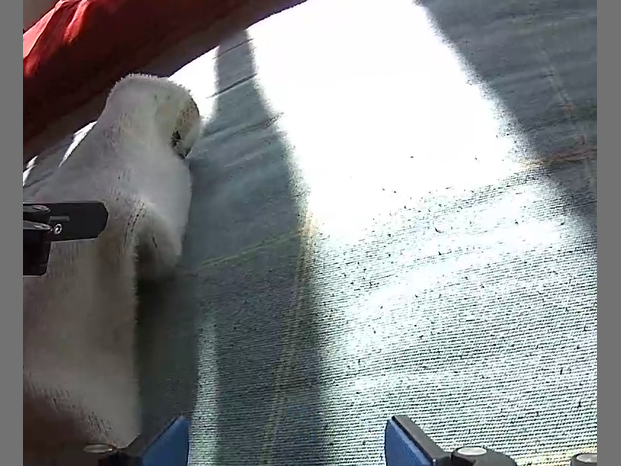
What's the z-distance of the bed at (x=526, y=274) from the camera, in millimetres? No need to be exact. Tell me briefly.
That's 220 mm.
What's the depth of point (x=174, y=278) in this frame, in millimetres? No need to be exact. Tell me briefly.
Maybe 354 mm.
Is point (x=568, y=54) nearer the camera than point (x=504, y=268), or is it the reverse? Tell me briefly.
point (x=504, y=268)
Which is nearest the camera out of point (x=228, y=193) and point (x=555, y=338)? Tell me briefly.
Point (x=555, y=338) is closest.
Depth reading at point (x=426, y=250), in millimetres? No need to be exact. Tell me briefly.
Its depth is about 261 mm.
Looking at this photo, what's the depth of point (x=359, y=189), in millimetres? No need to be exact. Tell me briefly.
Roughly 315 mm.
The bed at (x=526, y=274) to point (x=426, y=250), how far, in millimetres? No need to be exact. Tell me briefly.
Close to 55 mm.
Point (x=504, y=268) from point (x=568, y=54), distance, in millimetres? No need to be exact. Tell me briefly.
approx 173 mm
